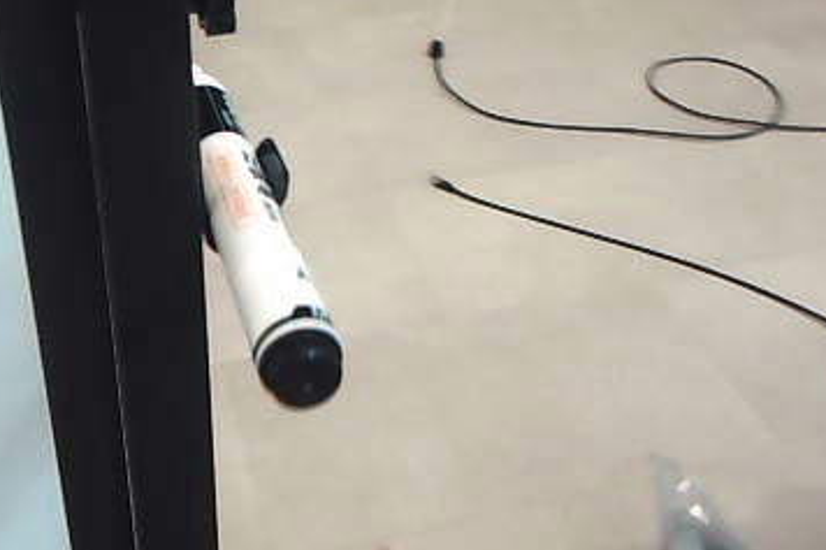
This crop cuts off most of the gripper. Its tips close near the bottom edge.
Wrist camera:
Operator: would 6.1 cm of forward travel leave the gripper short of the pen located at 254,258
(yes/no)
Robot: Yes
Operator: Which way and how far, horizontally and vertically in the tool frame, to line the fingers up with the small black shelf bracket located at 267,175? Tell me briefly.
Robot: You'd move 1.2 cm left and 5.2 cm down.
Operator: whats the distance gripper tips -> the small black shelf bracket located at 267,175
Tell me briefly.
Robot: About 14.3 cm.
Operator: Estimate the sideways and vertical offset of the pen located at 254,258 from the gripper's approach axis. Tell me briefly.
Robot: You'd move 1.1 cm left and 4.7 cm down.
